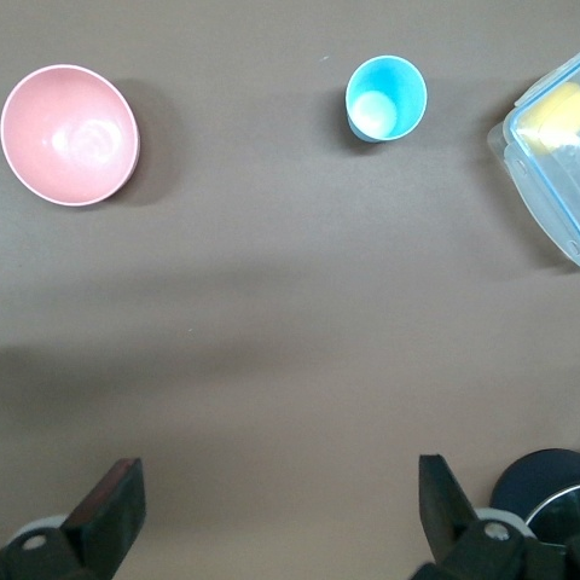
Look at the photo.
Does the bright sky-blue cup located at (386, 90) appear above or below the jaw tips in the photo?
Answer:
In the photo, the bright sky-blue cup located at (386, 90) is above the jaw tips.
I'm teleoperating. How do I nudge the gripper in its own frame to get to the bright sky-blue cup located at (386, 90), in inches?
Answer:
It's 3.6 in to the right, 9.3 in up and 14.6 in forward in the gripper's frame.
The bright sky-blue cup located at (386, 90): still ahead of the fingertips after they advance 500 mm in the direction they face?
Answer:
no
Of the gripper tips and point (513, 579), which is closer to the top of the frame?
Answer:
The gripper tips are closer to the top edge than point (513, 579).
